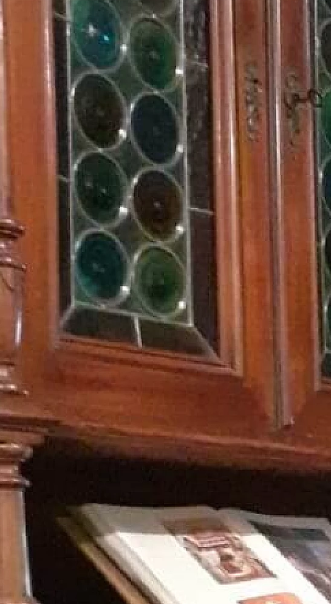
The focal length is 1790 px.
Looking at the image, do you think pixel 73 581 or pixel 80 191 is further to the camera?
pixel 73 581

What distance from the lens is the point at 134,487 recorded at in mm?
1873

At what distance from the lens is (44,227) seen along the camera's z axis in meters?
1.47

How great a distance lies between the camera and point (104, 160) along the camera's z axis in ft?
5.18

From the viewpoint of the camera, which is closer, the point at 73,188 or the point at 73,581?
the point at 73,188

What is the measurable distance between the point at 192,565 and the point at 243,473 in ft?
1.00

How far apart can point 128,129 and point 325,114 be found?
1.07 ft

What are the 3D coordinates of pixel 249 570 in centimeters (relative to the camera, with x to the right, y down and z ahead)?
(8, 26, 172)

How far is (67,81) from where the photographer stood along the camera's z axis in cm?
154

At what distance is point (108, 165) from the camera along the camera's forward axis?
159 centimetres

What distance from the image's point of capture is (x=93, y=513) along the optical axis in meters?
1.67

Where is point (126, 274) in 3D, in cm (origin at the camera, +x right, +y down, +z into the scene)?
(-3, -2, 159)

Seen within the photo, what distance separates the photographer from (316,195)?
181 cm

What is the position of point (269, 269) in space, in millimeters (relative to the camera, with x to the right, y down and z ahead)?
(100, -31, 1722)

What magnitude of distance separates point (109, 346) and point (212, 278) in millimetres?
183

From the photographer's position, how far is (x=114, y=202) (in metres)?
1.59

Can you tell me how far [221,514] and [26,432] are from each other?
48 cm

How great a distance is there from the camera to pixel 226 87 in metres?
1.70

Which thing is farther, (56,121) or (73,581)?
(73,581)

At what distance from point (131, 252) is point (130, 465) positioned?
28cm

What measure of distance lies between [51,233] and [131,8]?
267 mm
